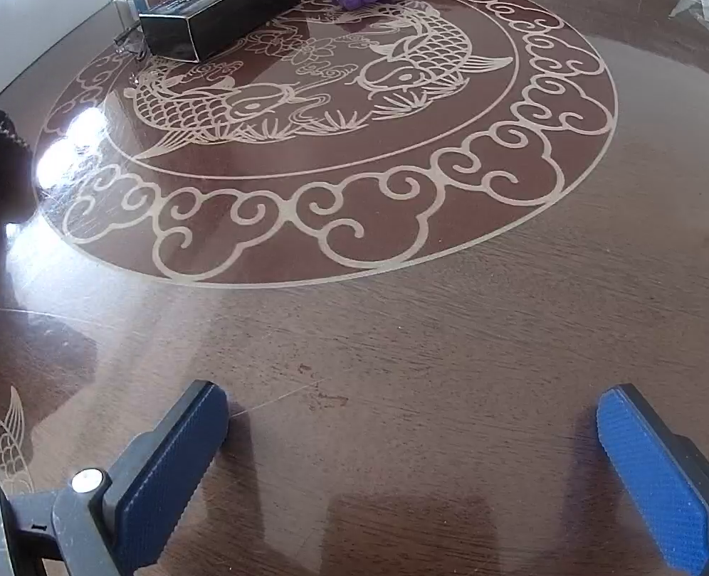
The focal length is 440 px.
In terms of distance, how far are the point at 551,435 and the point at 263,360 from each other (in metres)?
0.085

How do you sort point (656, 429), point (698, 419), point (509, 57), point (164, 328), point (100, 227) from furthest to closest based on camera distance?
point (509, 57) → point (100, 227) → point (164, 328) → point (698, 419) → point (656, 429)

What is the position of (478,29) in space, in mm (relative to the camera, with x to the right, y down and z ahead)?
(72, -158, 227)

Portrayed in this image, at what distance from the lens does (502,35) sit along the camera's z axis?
0.727 ft

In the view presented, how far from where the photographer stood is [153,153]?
188mm

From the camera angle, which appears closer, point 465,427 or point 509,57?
point 465,427

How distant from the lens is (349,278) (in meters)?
0.140

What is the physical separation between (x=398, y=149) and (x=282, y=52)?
4.55 inches

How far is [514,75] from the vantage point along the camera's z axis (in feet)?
0.643

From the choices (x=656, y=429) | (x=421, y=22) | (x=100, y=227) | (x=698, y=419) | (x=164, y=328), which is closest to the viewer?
(x=656, y=429)

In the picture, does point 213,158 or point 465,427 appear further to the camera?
point 213,158

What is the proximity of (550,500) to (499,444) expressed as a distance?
2.1cm

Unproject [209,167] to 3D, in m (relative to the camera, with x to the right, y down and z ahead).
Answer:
(-0.063, -0.050, 0.177)

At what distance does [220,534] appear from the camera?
0.101 meters

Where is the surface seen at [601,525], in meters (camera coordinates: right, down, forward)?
(0.063, 0.065, 0.090)

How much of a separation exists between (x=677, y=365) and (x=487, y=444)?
68mm

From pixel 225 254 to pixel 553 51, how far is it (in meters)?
0.211

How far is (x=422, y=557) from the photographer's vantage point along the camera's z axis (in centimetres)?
9.4

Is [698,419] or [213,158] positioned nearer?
[698,419]

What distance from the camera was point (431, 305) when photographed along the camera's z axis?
5.18 inches

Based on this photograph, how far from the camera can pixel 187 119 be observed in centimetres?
20.0

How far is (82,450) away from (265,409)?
6.7 cm

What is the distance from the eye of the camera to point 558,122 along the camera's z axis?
17.3cm
